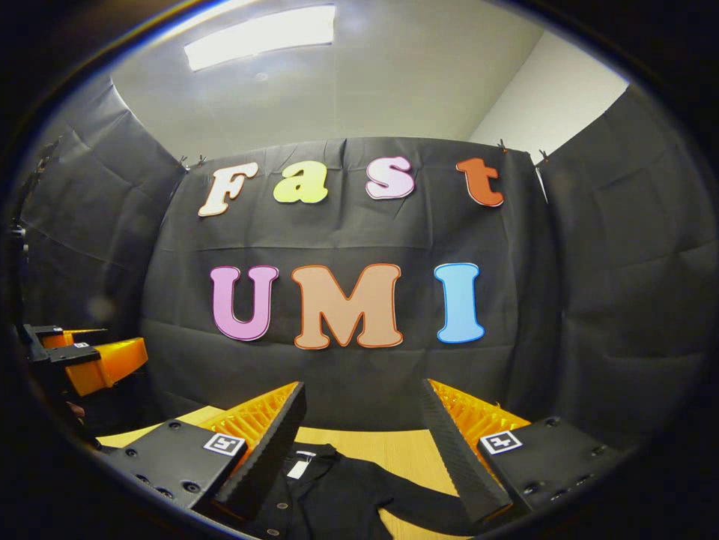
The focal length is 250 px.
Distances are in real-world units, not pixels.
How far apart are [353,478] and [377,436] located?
0.880 feet

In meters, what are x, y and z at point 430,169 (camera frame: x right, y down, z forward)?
(0.312, -0.512, 0.992)

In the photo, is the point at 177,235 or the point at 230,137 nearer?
the point at 177,235

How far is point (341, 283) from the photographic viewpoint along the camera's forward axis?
816 millimetres

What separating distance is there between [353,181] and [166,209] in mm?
1030

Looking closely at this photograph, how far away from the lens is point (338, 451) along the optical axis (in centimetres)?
52.0

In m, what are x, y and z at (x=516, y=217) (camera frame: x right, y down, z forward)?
(0.676, -0.275, 0.899)

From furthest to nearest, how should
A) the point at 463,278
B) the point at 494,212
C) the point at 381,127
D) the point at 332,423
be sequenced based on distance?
1. the point at 381,127
2. the point at 494,212
3. the point at 463,278
4. the point at 332,423

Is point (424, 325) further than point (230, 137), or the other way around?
point (230, 137)

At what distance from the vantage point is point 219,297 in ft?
2.691

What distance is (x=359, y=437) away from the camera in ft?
2.008

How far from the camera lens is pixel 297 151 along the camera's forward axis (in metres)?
1.070

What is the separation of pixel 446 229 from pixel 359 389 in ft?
2.320

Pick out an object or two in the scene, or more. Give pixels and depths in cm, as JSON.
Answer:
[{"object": "wooden table", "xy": [401, 450], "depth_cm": 52.1}]

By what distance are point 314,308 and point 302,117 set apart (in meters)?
1.978

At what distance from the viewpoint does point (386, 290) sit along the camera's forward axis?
0.799 meters

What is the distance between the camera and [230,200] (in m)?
0.977

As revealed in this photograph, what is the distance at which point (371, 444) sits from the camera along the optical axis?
1.853 feet
